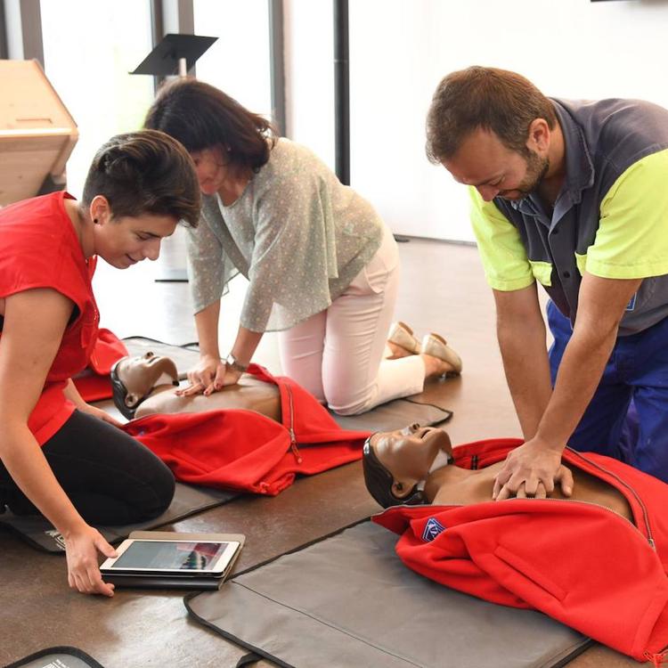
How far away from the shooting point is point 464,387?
3.31 m

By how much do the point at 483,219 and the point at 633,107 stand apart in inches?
16.5

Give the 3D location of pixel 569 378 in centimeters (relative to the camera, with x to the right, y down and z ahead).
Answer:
(48, 9, 185)

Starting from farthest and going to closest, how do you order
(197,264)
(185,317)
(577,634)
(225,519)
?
(185,317)
(197,264)
(225,519)
(577,634)

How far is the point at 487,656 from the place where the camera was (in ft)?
5.25

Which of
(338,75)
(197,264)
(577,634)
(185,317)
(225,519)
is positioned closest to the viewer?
(577,634)

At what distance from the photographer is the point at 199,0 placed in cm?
708

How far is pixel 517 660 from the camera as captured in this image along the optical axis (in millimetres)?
1589

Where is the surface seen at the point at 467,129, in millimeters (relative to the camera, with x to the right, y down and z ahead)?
(246, -378, 1686)

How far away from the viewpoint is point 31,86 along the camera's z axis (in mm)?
4625

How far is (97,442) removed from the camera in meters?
2.12

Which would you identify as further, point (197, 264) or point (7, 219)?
point (197, 264)

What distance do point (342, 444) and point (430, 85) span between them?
15.3 feet

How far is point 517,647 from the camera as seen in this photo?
1.63 metres

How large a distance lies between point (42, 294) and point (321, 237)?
1.14m

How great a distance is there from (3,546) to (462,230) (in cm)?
515

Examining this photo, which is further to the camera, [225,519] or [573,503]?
[225,519]

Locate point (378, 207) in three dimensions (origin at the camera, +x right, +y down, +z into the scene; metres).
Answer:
(0.36, -1.01, 7.29)

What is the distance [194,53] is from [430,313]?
92.7 inches

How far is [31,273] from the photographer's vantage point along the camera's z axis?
171 cm

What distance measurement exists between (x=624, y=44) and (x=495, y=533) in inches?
184

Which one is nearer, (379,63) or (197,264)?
(197,264)

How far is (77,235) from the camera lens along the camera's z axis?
183cm
